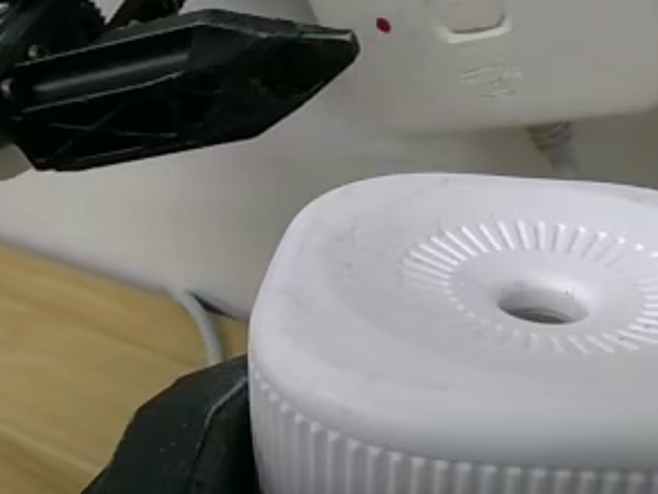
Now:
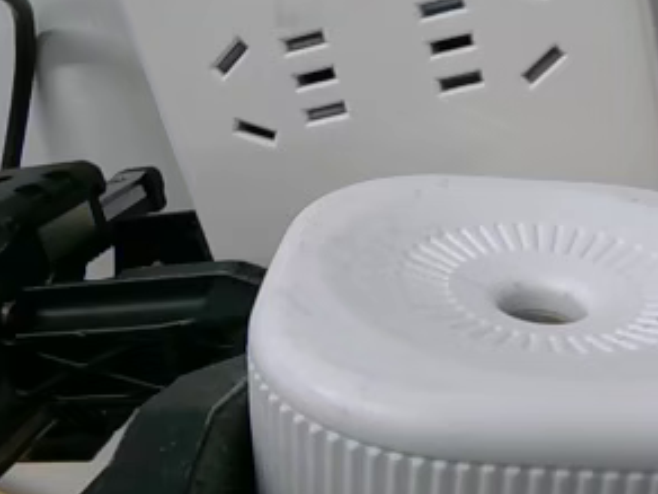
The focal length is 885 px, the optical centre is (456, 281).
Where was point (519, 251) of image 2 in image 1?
moved
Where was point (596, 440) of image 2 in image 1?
moved
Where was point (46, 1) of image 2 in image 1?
out of view
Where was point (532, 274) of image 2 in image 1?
moved
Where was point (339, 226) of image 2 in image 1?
on the gripper
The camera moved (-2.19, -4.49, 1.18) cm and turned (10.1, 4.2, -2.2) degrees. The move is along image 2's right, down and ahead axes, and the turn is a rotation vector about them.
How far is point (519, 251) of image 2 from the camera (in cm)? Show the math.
Same point in image 1: it moved, so can't triangulate
Estimated depth ≈ 10.0 cm
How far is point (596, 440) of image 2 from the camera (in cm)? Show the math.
Same point in image 1: it moved, so can't triangulate
Estimated depth ≈ 6.5 cm
